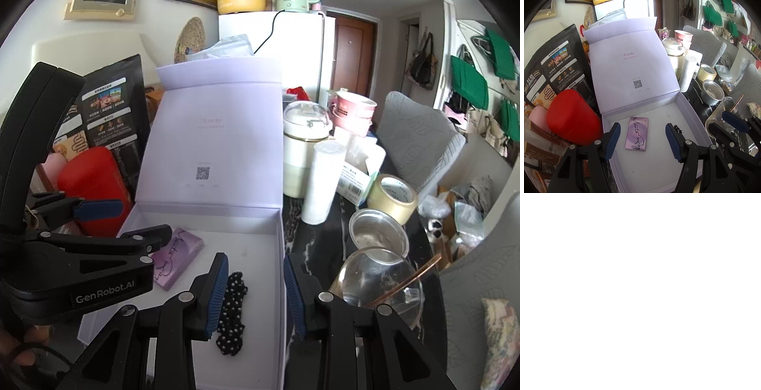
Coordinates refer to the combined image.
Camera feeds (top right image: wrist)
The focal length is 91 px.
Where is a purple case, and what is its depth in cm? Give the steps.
Location: (637, 134)
Opposite edges: (627, 132), (647, 134)
Size in the image = √((647 − 627)² + (134 − 132)²) = 20 px
Physical size ≈ 5.0 cm
Depth = focal length × physical size ÷ size in the image = 91 × 5.0 ÷ 20 = 22.8 cm
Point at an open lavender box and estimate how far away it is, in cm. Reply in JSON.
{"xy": [689, 106], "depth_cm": 21.2}
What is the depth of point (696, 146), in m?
0.06
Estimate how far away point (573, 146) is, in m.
0.06
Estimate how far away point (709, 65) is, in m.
0.34
